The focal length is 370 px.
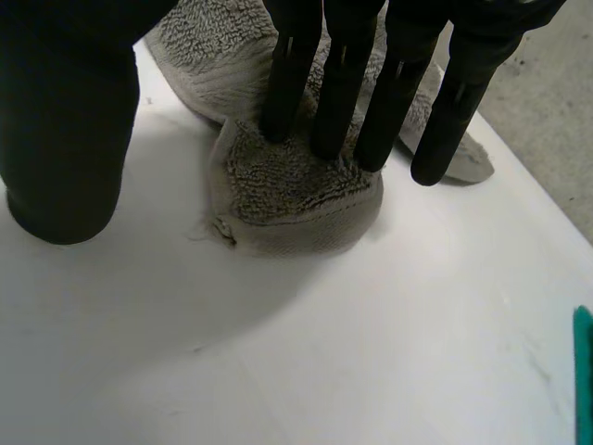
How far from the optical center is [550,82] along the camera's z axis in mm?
471

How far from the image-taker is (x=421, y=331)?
0.16m

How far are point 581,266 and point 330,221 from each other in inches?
13.92

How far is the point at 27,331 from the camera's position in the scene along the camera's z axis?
8.0 cm

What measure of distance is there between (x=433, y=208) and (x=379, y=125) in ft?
0.38

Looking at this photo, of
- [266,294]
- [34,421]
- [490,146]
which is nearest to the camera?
[34,421]

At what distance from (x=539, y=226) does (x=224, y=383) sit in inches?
14.73

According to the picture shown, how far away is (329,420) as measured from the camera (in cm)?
10.9

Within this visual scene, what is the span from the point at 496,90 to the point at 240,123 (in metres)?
0.51

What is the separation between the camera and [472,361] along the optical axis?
0.17 metres

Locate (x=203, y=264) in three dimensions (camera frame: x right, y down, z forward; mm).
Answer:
(-28, 14, 114)

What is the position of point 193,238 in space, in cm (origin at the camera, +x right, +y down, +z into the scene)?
(-3.2, 0.6, 11.7)

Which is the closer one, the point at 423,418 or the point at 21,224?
the point at 21,224

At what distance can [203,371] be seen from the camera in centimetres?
9.6

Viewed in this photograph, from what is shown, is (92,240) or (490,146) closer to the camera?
(92,240)

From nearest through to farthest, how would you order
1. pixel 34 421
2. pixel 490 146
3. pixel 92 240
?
1. pixel 34 421
2. pixel 92 240
3. pixel 490 146

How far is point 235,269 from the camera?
12.0 cm

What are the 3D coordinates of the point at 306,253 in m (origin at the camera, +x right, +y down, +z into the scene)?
(0.005, 0.013, 0.142)

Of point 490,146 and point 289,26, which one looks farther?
point 490,146

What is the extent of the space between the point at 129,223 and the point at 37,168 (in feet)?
0.12

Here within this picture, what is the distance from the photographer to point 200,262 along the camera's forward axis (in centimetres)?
11.4

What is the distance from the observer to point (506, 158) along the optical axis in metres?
0.46

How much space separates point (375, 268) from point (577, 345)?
185mm
